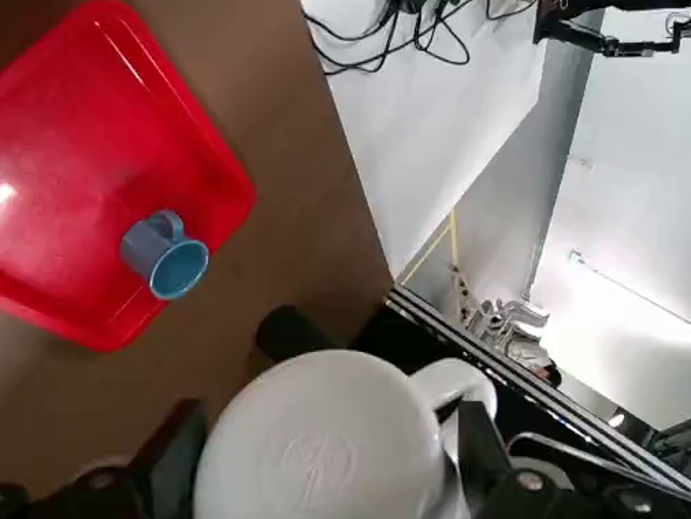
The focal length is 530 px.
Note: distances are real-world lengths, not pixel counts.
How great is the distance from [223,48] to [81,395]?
456 mm

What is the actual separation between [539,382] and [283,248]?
668 millimetres

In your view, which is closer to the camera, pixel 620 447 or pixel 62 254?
pixel 62 254

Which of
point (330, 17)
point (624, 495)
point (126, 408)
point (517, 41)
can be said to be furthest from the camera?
point (517, 41)

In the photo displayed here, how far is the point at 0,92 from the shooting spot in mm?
393

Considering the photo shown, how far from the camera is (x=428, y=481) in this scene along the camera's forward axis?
12.6 cm

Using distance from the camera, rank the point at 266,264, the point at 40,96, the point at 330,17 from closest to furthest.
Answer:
the point at 40,96
the point at 330,17
the point at 266,264

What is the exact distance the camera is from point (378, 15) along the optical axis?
29.24 inches

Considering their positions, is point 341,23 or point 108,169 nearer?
point 108,169

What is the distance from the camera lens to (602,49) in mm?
1221

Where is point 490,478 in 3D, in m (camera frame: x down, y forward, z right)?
(0.045, 0.109, 0.030)

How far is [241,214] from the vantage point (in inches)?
26.53

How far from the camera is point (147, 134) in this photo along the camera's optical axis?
54.3 centimetres

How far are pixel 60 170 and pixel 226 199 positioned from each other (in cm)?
21.0

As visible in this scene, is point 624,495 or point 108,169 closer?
point 624,495

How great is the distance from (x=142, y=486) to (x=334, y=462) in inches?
1.75

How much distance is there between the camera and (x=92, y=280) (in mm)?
590

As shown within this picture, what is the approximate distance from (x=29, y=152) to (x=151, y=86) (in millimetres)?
124

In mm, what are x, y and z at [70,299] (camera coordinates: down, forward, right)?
(43, 581, -296)

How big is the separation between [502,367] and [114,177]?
940mm

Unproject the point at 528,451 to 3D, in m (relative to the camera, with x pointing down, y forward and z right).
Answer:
(0.387, 1.067, 0.371)

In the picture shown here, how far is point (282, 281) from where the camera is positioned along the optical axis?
918mm

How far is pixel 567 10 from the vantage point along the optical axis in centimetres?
123.6
